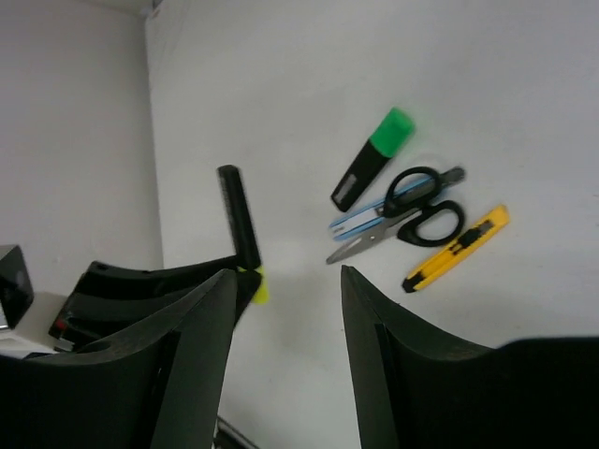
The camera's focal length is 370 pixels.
Kindly provide the distance between the spot at pixel x=10, y=129 and the scissors near x=416, y=210. [m]
Answer:
0.657
Would you say the spot at pixel x=328, y=97 or the scissors near x=416, y=210 is farther from the camera?
Answer:
spot at pixel x=328, y=97
Please verify whether the lens is less than 0.2 m from the spot at pixel x=416, y=180.
Answer:
no
The spot at pixel x=415, y=165 is how far from the camera in m?
Answer:
0.301
